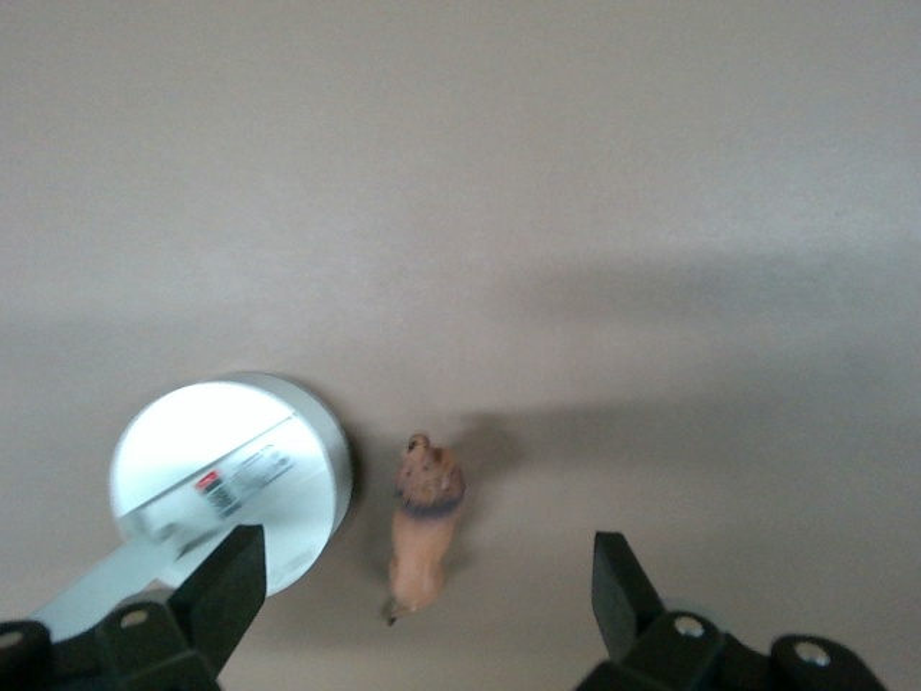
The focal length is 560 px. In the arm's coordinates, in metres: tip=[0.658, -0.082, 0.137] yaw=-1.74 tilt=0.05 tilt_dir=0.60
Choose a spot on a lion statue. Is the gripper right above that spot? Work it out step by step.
Lion statue: pixel (428, 520)
Where the gripper would land: (448, 481)
Error right in the image ~ -0.010 m
Error up in the image ~ -0.018 m
Image right, in the arm's axes = (cos(yaw), sin(yaw)) = (cos(-1.74), sin(-1.74)) = (-0.168, -0.986)
Image up, in the arm's axes = (-sin(yaw), cos(yaw)) = (0.986, -0.168)
Move = error right * image right + error up * image up = -0.010 * (-0.168, -0.986) + (-0.018) * (0.986, -0.168) = (-0.016, 0.013) m
Target = tip + move = (0.658, -0.082) + (-0.016, 0.013) = (0.642, -0.069) m
Distance to move = sqrt((-0.016)**2 + 0.013**2) = 0.021 m
Lined up (within 0.02 m)? 0.021 >= 0.02, so no
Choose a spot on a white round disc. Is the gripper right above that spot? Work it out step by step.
White round disc: pixel (238, 468)
Where the gripper would land: (448, 481)
Error right in the image ~ -0.113 m
Error up in the image ~ -0.003 m
Image right, in the arm's axes = (cos(yaw), sin(yaw)) = (cos(-1.74), sin(-1.74)) = (-0.168, -0.986)
Image up, in the arm's axes = (-sin(yaw), cos(yaw)) = (0.986, -0.168)
Move = error right * image right + error up * image up = -0.113 * (-0.168, -0.986) + (-0.003) * (0.986, -0.168) = (0.016, 0.112) m
Target = tip + move = (0.658, -0.082) + (0.016, 0.112) = (0.674, 0.030) m
Distance to move = sqrt(0.016**2 + 0.112**2) = 0.113 m
Lined up (within 0.02 m)? 0.113 >= 0.02, so no
